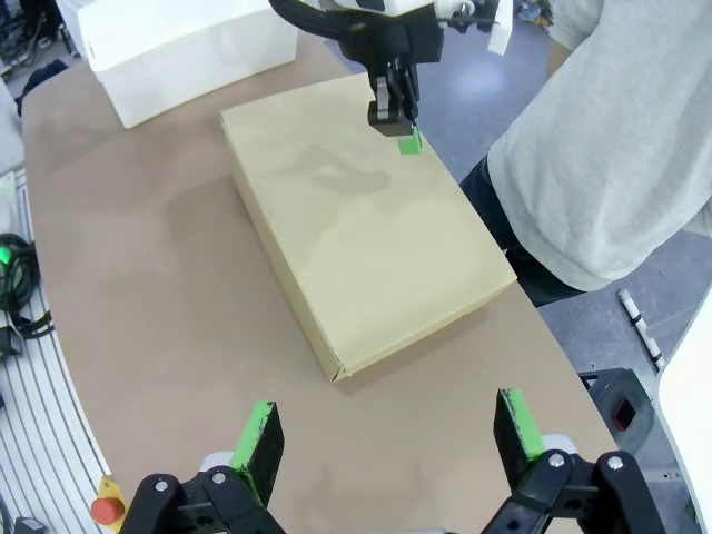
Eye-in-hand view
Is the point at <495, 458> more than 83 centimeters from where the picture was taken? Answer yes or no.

No.

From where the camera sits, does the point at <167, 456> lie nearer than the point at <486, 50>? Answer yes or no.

Yes.

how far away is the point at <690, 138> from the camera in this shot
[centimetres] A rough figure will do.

35 centimeters.

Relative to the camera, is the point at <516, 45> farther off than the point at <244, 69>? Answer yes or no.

Yes.

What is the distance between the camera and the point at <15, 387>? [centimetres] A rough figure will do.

50 centimeters.

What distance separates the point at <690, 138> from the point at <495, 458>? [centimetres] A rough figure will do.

48 centimeters.

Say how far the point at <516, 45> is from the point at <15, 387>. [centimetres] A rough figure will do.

322 centimeters.

